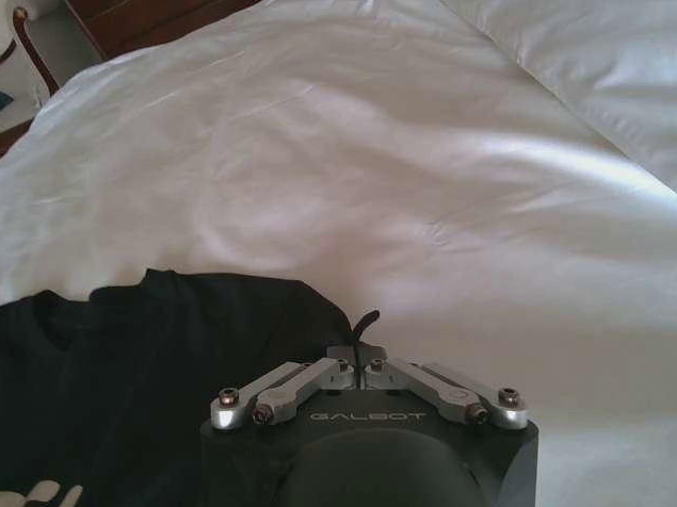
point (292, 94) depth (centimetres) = 59.1
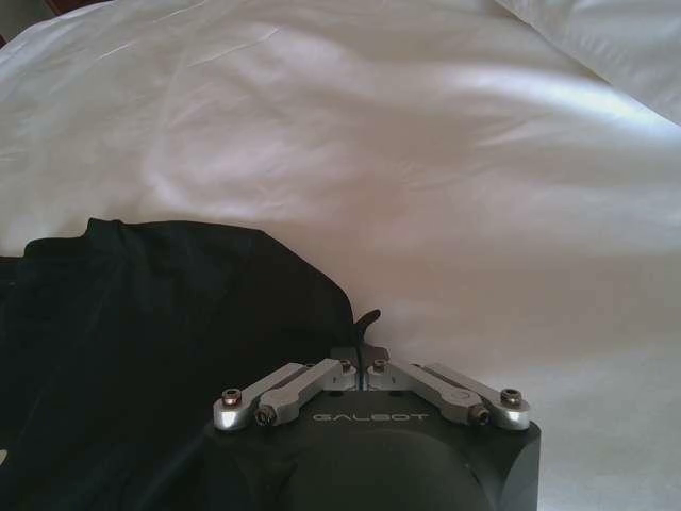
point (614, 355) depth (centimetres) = 17.6
